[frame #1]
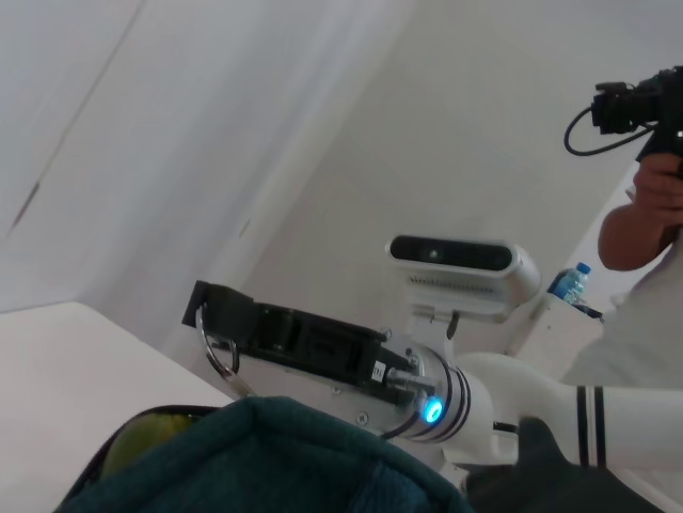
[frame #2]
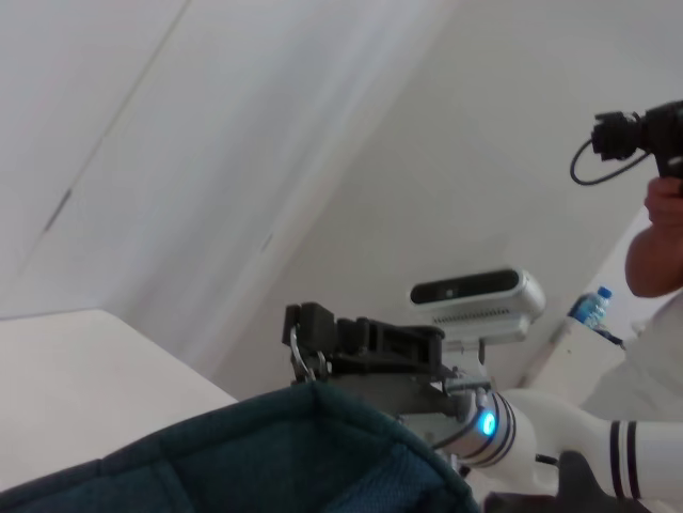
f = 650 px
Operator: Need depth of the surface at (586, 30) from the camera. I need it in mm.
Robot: 1575 millimetres
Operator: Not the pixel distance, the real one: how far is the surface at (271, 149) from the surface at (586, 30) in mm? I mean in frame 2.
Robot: 995 millimetres
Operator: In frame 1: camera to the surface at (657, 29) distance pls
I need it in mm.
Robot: 1563 millimetres
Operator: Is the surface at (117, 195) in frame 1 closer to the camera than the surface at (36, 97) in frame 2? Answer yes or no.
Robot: no
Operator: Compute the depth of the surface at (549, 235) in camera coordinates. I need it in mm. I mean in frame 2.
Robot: 1622 millimetres
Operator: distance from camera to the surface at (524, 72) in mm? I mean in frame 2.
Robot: 1591 millimetres
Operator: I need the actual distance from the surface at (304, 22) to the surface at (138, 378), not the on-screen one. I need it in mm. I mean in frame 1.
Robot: 530 millimetres
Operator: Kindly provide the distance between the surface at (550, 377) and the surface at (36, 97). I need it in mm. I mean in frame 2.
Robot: 1415 millimetres
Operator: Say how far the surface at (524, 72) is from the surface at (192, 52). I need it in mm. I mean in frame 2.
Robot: 1173 millimetres
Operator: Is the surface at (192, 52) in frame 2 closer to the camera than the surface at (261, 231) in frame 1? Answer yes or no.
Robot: yes
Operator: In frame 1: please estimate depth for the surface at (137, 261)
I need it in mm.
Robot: 873 millimetres
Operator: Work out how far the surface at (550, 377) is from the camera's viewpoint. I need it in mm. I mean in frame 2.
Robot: 1602 millimetres
